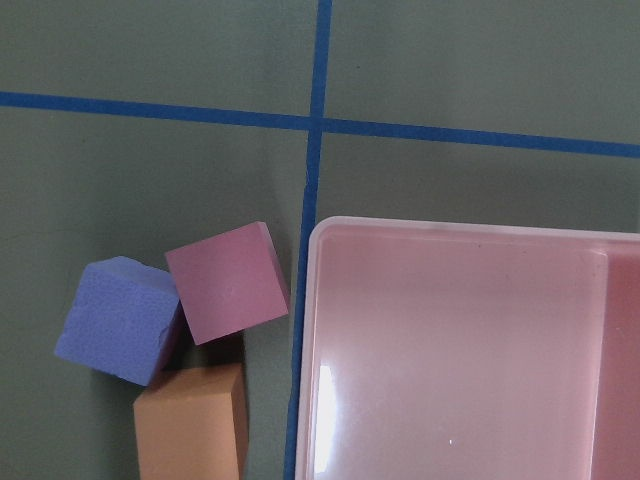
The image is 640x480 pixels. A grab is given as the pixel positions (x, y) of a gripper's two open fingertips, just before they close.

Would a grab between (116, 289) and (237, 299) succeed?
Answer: No

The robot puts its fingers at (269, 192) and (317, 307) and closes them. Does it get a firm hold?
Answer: No

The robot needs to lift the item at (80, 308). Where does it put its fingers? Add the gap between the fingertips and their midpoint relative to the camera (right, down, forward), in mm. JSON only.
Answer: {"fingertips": [[162, 236], [192, 352]], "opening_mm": 80, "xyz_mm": [-95, 38, 308]}

